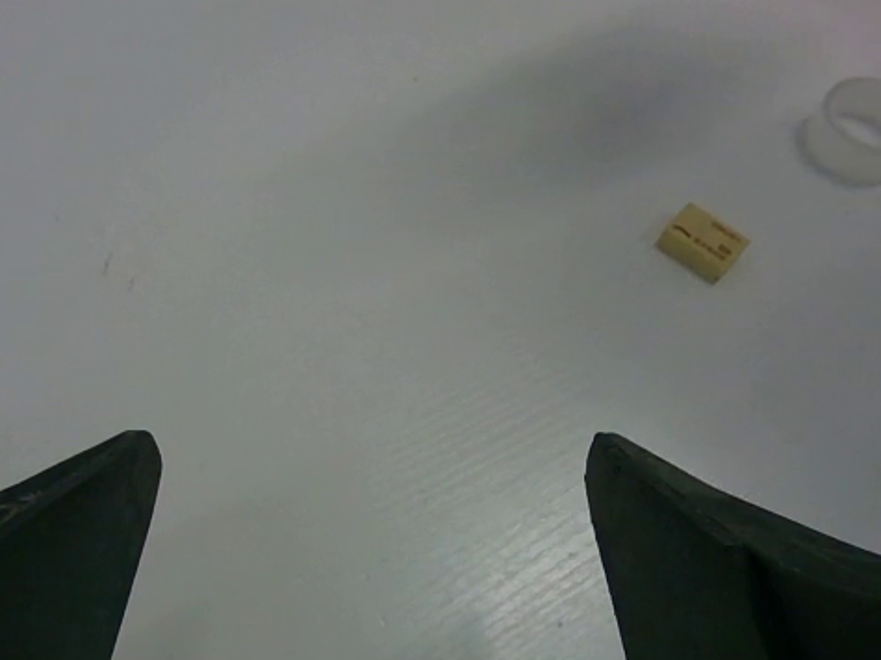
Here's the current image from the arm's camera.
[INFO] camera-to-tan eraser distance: 31.6 centimetres
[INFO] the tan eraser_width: 3.2 centimetres
